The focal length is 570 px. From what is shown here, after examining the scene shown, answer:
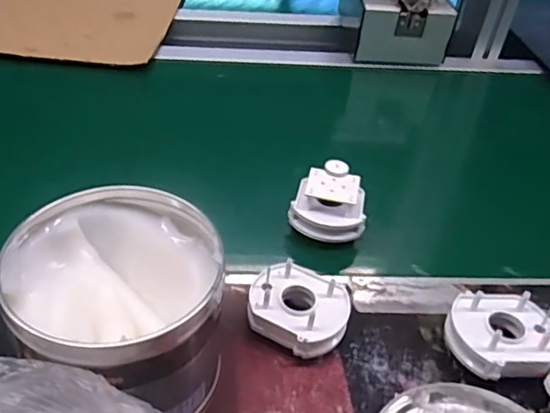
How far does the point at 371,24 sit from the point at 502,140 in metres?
0.336

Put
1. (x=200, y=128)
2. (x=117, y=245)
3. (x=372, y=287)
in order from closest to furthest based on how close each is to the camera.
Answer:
(x=117, y=245) < (x=372, y=287) < (x=200, y=128)

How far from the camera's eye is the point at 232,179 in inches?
31.74

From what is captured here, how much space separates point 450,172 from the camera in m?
1.013

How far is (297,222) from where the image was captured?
49.9cm

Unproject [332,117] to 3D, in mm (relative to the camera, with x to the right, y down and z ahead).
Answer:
(84, -131, 843)

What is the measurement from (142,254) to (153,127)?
1.467 feet

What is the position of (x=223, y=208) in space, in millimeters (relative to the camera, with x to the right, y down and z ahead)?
(-75, 3, 819)

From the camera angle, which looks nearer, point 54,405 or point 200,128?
point 54,405

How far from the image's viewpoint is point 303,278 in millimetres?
424

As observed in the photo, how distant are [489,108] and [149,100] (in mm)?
520

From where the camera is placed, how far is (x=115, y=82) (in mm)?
765

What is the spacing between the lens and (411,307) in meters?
0.453

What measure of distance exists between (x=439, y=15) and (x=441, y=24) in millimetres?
13

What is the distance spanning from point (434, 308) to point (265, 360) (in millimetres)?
143

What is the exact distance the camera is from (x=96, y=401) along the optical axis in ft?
0.879

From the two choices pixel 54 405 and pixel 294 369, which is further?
pixel 294 369

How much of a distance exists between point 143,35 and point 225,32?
5.90 inches

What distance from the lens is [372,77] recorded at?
82.0 cm

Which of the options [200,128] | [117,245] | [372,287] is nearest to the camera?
[117,245]

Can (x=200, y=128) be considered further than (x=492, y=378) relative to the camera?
Yes

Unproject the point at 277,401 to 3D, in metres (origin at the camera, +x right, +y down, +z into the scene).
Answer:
(0.001, 0.127, 0.376)

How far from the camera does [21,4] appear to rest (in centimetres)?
84.0
